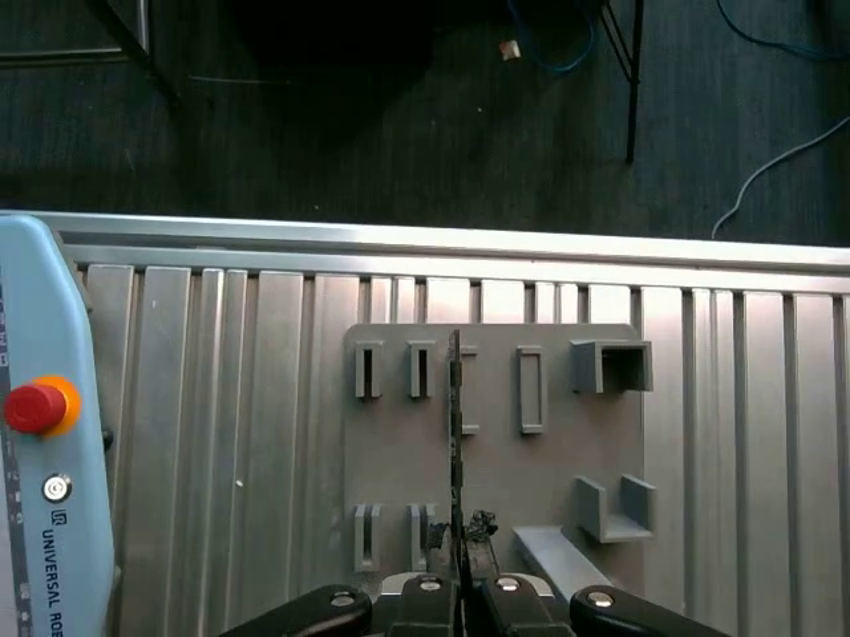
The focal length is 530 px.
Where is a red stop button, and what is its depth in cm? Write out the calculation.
Position in the image: (33, 410)
Opposite edges: (35, 384), (35, 433)
Span in pixels = 433 - 384 = 49 px
Real span ≈ 2.8 cm
Depth = focal length · real span / span in pixels = 530 · 2.8 / 49 = 30.3 cm
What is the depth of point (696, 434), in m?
0.377
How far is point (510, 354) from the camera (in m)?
0.366
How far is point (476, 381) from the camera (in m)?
0.361
